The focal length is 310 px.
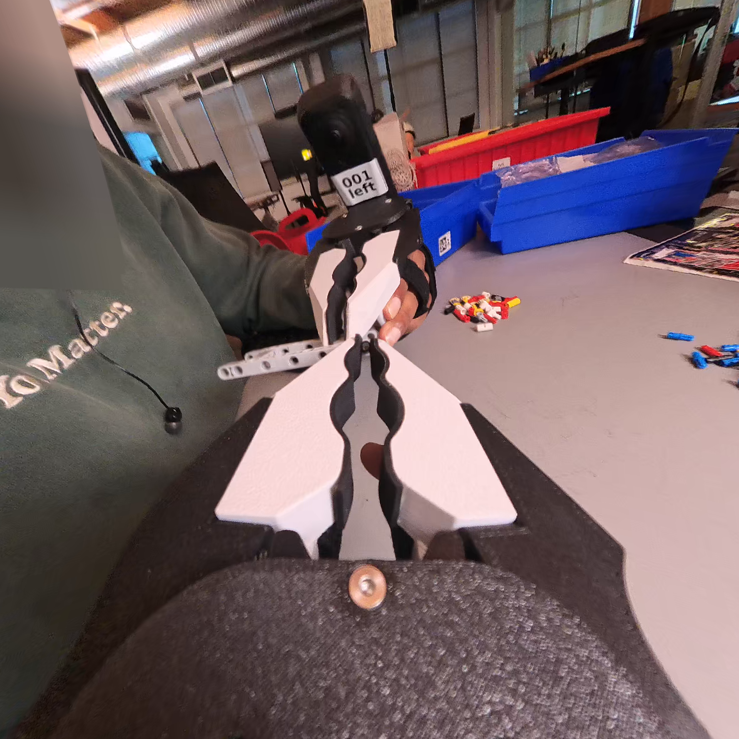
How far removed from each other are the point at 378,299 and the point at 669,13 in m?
3.69

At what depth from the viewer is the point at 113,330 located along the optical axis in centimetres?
24.0

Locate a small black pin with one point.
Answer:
(365,346)

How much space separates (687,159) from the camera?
404mm

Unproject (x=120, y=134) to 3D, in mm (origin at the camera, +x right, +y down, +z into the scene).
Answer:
(-520, -491, 647)

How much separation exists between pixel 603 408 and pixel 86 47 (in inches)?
268.51

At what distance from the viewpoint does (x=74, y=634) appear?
173 millimetres

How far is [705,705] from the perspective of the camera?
113 millimetres

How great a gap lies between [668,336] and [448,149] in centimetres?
86.0

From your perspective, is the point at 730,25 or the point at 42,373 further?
the point at 730,25

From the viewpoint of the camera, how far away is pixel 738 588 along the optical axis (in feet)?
0.44

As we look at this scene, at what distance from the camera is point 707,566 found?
144mm

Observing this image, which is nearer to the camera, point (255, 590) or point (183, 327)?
point (255, 590)

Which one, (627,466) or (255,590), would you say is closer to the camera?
(255,590)

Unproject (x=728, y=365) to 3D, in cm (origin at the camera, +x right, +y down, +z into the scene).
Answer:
(26.4, -0.3, 22.8)

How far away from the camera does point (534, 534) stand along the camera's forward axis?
0.06m

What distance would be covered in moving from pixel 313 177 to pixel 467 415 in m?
4.87

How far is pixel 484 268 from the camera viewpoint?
0.49 m
